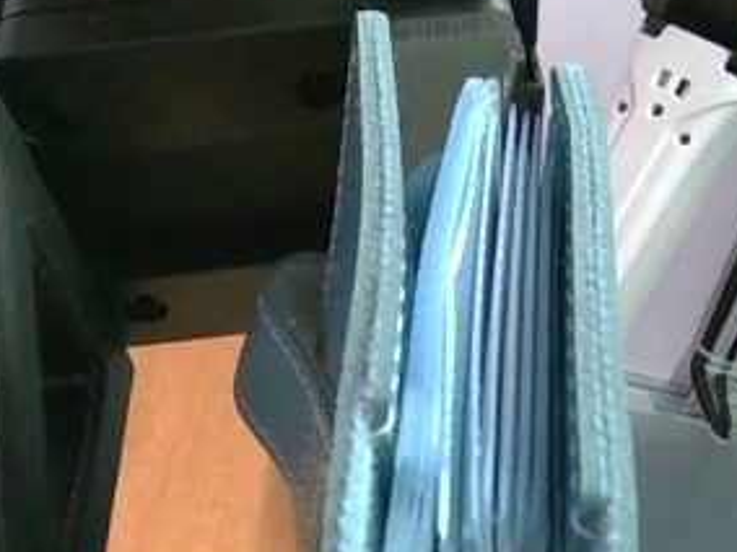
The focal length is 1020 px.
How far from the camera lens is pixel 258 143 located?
150 mm

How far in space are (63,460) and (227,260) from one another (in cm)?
4.0

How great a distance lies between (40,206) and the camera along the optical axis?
143 millimetres

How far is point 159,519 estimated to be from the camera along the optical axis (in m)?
0.58

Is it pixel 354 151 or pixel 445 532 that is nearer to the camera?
pixel 445 532

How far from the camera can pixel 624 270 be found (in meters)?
0.45

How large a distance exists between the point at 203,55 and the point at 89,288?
0.04 metres

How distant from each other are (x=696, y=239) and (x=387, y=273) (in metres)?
0.78

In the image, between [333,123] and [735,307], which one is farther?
[735,307]

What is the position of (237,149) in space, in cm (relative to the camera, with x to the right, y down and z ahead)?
(-1.9, -1.8, 15.1)

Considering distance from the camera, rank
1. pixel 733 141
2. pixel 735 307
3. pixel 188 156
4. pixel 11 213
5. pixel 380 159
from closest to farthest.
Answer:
pixel 380 159, pixel 11 213, pixel 188 156, pixel 733 141, pixel 735 307

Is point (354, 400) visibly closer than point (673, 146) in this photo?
Yes

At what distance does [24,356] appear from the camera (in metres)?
0.13

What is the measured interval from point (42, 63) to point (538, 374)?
92mm

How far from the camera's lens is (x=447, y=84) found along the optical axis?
129mm

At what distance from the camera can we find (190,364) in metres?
0.72

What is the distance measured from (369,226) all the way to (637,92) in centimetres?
39.3

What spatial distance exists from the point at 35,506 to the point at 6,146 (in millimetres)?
45

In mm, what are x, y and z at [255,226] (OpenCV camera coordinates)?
(-18, -8, 165)

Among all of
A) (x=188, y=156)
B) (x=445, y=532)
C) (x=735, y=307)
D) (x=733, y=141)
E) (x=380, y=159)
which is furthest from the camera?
(x=735, y=307)

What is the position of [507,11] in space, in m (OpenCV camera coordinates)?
(0.019, -0.036, 0.136)

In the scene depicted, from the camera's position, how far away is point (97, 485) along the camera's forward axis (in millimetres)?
148

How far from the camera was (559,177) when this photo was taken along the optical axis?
8.3 centimetres
